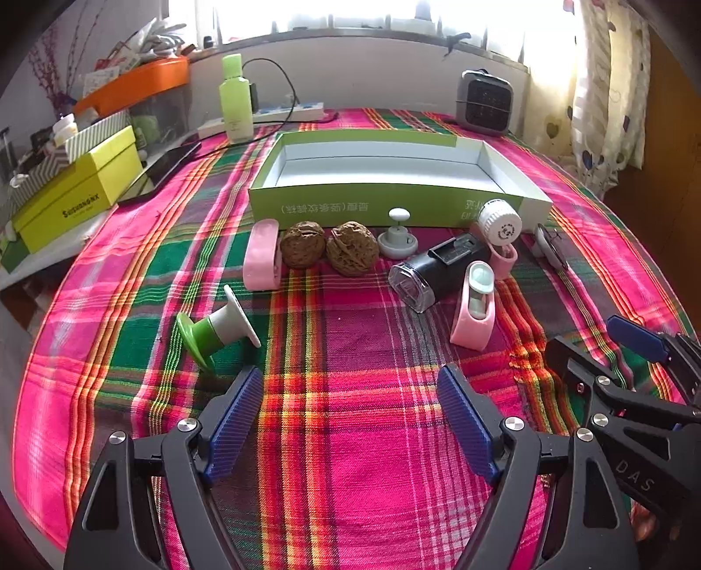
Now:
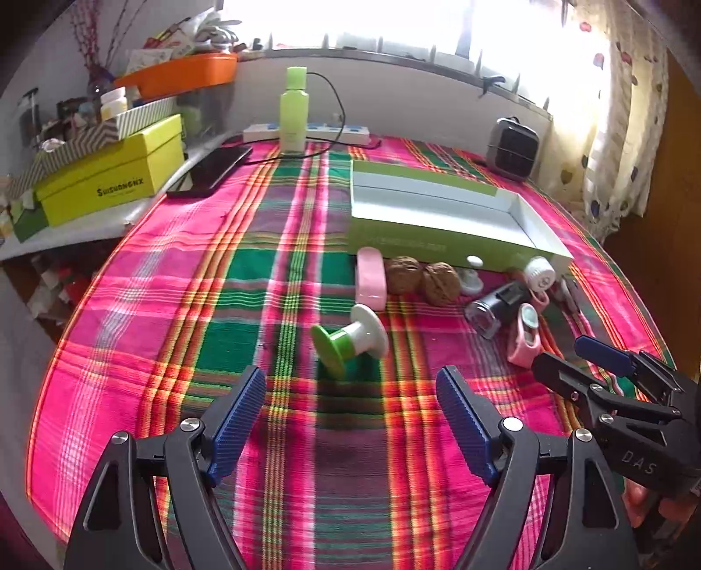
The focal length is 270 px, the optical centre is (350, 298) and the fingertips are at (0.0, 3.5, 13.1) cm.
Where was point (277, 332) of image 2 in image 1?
[172, 324]
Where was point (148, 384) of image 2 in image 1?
[77, 383]
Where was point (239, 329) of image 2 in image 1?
[145, 325]
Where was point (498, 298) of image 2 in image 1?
[432, 257]
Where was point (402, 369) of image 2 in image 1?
[291, 359]
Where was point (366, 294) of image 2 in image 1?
[251, 273]
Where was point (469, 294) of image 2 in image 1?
[396, 257]
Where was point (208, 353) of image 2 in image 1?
[119, 351]
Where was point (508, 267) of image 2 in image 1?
[462, 219]
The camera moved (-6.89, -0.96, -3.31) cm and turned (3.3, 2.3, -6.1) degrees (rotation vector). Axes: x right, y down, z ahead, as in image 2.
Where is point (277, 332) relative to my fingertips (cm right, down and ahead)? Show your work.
Same point in image 1: (172, 324)
Lens distortion: too large to triangulate
Depth by eye ≈ 16.6 cm
Right of the camera ≈ -4.6 cm
Down from the camera ≈ 2.2 cm
From the fingertips = (right, down, depth) − fingertips = (-4.6, 2.2, 16.6) − (0.0, 3.5, 13.1) = (-4.6, -1.3, 3.5) cm
Between the fingers? no
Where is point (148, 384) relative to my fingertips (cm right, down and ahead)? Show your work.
Same point in image 1: (77, 383)
Lens distortion: too large to triangulate
Depth by eye ≈ 12.6 cm
Right of the camera ≈ -12.5 cm
Down from the camera ≈ 5.3 cm
From the fingertips = (right, down, depth) − fingertips = (-12.5, 5.3, 12.6) − (0.0, 3.5, 13.1) = (-12.5, 1.8, -0.5) cm
Between the fingers? no
